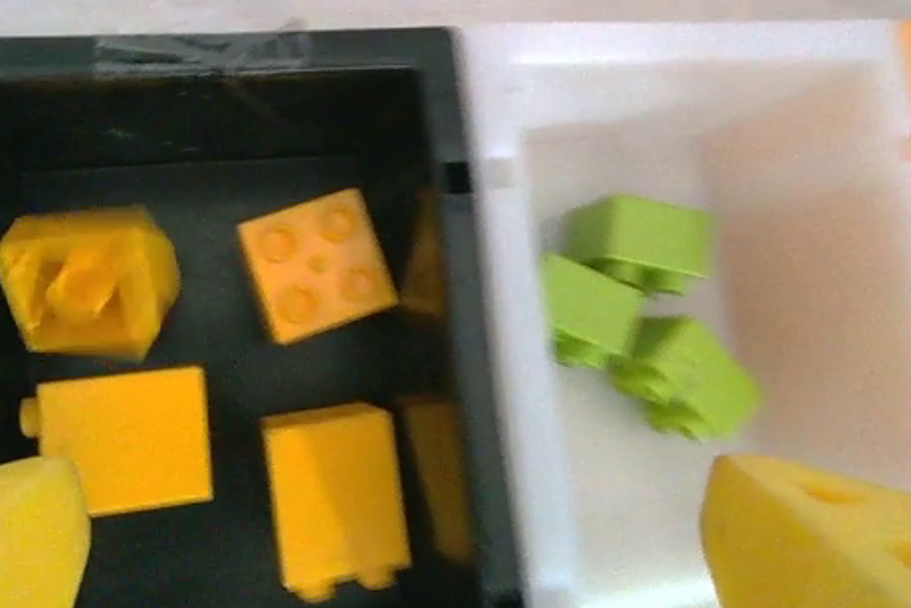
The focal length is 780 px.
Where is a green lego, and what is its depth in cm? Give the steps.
Pixel: (646, 242)
Endpoints: (567, 228), (708, 259)
Apparent size = √((708 - 567)² + (259 - 228)²) = 144 px
True size ≈ 4.2 cm
Depth = focal length × true size / apparent size = 780 × 4.2 / 144 = 22.8 cm
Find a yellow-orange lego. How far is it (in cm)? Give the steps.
Pixel: (311, 252)
Endpoints: (256, 286), (376, 246)
Apparent size = √((376 - 256)² + (286 - 246)²) = 126 px
True size ≈ 3.2 cm
Depth = focal length × true size / apparent size = 780 × 3.2 / 126 = 19.8 cm
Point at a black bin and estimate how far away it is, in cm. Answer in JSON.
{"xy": [206, 131], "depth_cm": 20.1}
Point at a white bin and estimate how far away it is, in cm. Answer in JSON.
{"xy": [775, 127], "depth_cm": 23.2}
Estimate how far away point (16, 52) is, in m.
0.154
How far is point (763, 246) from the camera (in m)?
0.243
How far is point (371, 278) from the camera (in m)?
0.200
